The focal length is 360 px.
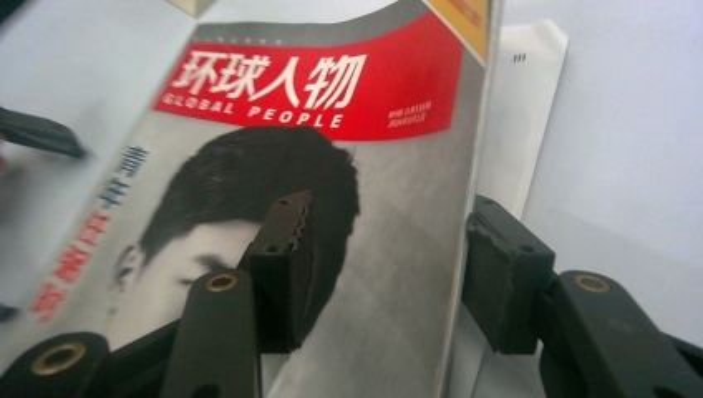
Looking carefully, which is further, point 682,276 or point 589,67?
point 589,67

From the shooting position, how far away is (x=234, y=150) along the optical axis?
172mm

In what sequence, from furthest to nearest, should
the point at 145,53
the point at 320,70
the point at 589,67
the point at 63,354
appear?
the point at 145,53
the point at 320,70
the point at 589,67
the point at 63,354

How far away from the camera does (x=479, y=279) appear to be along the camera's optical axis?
3.22 inches

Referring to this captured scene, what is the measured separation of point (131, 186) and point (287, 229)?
0.486 feet

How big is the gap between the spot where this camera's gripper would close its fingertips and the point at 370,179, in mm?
19

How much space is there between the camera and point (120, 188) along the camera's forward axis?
0.194m

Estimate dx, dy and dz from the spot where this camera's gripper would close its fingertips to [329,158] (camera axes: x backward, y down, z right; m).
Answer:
(-0.031, -0.025, -0.017)

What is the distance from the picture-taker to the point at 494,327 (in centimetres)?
7.6

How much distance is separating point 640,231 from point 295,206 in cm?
9.6

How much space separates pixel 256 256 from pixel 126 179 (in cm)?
16.0

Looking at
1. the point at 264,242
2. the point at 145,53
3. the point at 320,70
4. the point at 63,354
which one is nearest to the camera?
the point at 63,354

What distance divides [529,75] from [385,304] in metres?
0.100

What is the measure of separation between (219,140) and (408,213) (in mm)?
116

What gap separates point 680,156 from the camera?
0.339 feet

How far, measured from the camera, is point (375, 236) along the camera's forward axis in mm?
106

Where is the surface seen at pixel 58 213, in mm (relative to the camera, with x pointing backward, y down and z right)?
(-207, 8, -169)

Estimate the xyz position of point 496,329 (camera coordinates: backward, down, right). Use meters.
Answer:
(-0.076, 0.027, 0.031)

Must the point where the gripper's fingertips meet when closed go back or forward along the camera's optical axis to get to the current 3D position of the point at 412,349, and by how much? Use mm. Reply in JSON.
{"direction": "back", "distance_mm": 26}

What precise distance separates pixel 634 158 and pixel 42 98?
374 millimetres

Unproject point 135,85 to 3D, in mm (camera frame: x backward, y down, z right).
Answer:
(-234, -75, -140)

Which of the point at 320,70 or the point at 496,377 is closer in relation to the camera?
the point at 496,377

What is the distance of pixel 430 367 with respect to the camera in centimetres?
8.4

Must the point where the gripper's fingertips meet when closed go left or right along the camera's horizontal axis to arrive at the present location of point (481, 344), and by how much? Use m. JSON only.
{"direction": "right", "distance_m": 0.022}

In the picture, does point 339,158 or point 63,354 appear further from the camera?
point 339,158

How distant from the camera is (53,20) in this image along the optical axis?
1.094ft

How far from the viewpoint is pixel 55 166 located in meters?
0.230
